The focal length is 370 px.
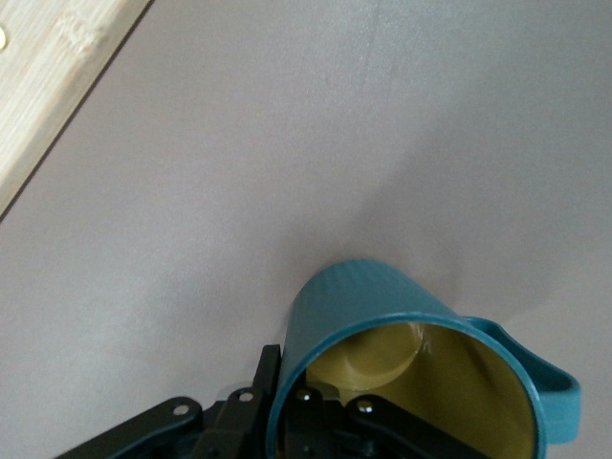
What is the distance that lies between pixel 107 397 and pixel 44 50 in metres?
0.19

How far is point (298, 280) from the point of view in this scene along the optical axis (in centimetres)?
20.4

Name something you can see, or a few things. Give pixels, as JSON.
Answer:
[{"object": "dark teal cup", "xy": [382, 325]}]

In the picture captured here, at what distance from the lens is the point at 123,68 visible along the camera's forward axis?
0.622ft

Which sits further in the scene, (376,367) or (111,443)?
(376,367)

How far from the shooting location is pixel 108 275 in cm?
20.9

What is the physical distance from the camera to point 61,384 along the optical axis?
22.2 cm

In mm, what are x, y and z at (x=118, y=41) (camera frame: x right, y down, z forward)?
(-95, -95, 184)

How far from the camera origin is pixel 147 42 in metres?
0.19

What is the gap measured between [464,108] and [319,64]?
0.250 feet

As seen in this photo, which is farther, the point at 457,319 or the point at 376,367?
the point at 376,367

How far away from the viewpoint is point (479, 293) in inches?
7.92

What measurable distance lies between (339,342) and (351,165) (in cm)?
9.3

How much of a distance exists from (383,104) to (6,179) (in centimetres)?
19.8

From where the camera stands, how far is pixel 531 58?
180 mm

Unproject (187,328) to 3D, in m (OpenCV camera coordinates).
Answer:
(-0.069, 0.056, 0.212)

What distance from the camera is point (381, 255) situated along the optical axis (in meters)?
0.20
